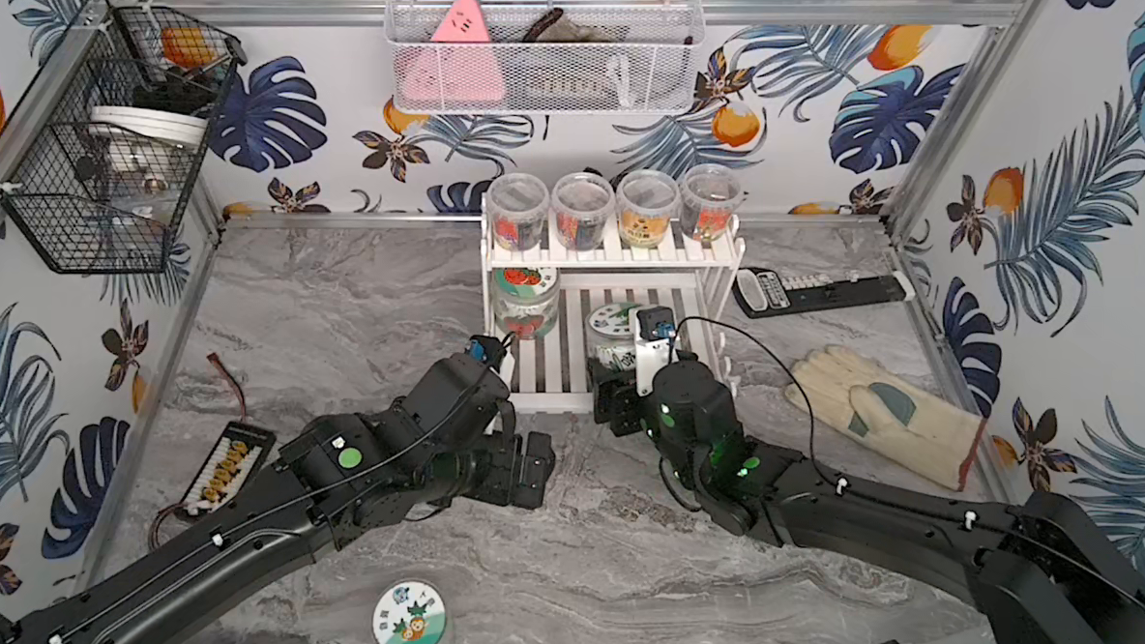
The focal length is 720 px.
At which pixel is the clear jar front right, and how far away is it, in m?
(648, 201), 0.792 m
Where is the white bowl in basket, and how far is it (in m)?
(158, 131), 0.809 m
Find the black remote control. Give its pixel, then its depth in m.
(756, 291), 1.137 m
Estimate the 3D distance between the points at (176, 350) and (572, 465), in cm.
64.3
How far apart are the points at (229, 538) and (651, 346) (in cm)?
43.4
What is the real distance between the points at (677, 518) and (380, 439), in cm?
49.9
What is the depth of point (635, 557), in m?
0.883
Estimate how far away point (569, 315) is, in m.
0.956
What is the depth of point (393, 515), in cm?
52.2
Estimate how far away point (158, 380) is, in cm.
109.5
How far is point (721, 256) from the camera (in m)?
0.820
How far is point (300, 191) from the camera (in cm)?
124.4
